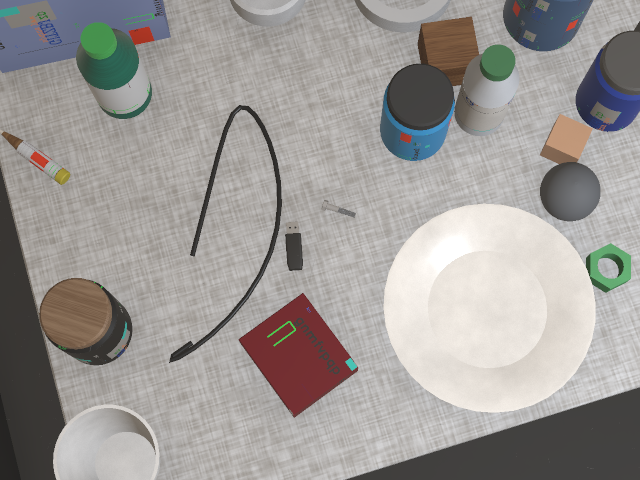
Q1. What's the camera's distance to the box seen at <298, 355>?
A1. That's 1059 mm.

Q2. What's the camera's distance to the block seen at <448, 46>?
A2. That's 1107 mm.

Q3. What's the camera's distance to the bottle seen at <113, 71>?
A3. That's 1045 mm.

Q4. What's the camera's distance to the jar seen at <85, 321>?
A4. That's 988 mm.

